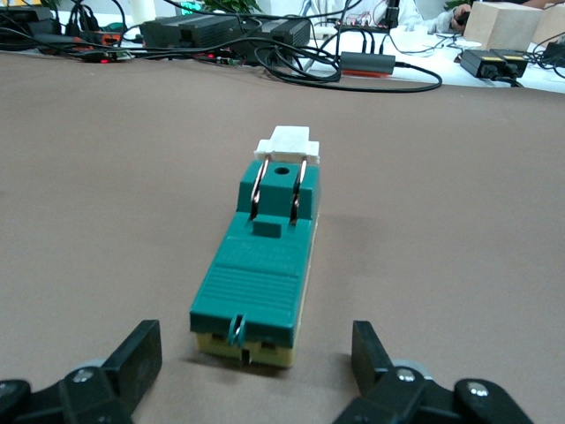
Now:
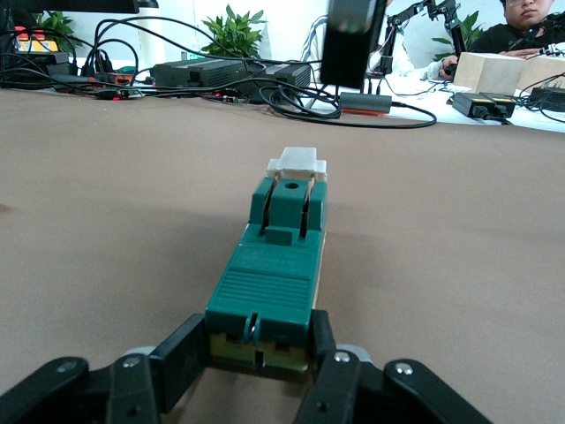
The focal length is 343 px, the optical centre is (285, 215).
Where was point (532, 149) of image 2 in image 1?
[541, 115]
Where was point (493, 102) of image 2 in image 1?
[503, 60]
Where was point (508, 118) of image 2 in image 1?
[519, 79]
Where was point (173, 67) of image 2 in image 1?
[163, 25]
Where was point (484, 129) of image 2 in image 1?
[492, 92]
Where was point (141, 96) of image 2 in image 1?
[131, 58]
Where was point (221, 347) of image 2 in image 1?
[207, 344]
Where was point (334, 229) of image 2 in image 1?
[327, 210]
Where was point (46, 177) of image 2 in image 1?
[31, 154]
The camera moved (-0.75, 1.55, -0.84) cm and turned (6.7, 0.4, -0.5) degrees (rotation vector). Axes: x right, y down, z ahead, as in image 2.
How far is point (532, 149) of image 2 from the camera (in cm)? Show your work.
Same point in image 1: (541, 115)
Lens distortion: small
With the camera's turn undone = (541, 115) rotated by (-6.7, -0.4, 0.5) degrees = (531, 160)
Shift in y = 160 - 149 = 11 px
Pixels from centre = 160 - 215 = -55 px
Depth = (focal length × move down - pixels from centre × move ahead) / shift = (343 × 1.55 - (-55) × (-0.84)) / 11 = (531.65 - 46.2) / 11 = 485.45 / 11 = 44.1 cm
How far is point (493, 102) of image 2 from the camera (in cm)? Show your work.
Same point in image 1: (503, 60)
Lens distortion: small
With the camera's turn undone = (503, 60) rotated by (-6.7, -0.4, 0.5) degrees = (491, 108)
Shift in y = 108 - 102 = 6 px, too small to triangulate
Depth by eye ≈ 63.4 cm
